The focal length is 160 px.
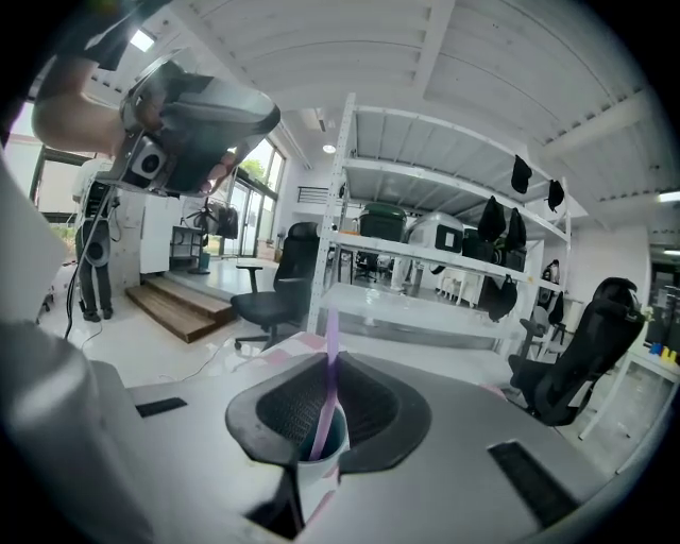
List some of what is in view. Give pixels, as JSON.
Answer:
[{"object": "thin purple straw", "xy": [332, 329]}]

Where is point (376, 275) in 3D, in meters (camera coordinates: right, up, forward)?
(1.198, -0.120, 5.158)

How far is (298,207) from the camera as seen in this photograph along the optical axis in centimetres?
598.3

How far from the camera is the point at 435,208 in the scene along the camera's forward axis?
118.8 cm

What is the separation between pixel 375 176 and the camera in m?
0.876

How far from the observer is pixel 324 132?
4044 millimetres

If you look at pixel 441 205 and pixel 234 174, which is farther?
pixel 234 174

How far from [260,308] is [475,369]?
184.0cm

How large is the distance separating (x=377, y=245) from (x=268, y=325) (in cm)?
81.5

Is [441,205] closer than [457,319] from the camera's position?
No

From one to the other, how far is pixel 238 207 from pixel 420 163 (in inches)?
183.36

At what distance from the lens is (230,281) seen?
2.226 m

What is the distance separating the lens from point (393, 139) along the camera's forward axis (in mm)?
952

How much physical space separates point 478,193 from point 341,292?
108.0 cm

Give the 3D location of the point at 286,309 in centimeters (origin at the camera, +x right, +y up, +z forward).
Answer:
(-37.7, -26.5, 108.3)

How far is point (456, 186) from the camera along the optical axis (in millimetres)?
712

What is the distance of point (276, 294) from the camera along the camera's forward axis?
53.71 inches

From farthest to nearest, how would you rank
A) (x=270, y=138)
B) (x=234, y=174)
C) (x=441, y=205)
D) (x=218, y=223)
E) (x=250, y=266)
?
(x=270, y=138)
(x=234, y=174)
(x=218, y=223)
(x=250, y=266)
(x=441, y=205)
